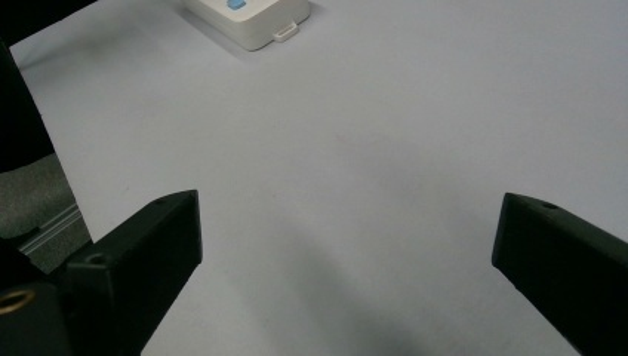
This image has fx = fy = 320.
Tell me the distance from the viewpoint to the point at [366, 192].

16.9 cm

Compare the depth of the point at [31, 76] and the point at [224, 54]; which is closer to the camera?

the point at [224, 54]

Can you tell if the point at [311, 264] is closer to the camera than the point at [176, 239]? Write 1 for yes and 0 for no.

0

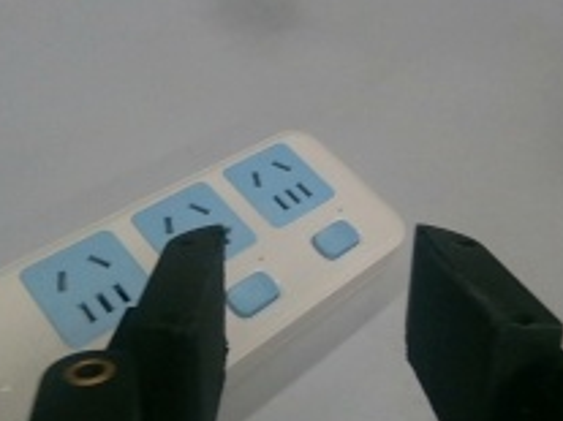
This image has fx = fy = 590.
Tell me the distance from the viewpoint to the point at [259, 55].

33.3 cm

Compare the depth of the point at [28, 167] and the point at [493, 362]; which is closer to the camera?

the point at [493, 362]

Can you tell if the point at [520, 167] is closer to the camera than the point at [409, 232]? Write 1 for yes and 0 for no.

0

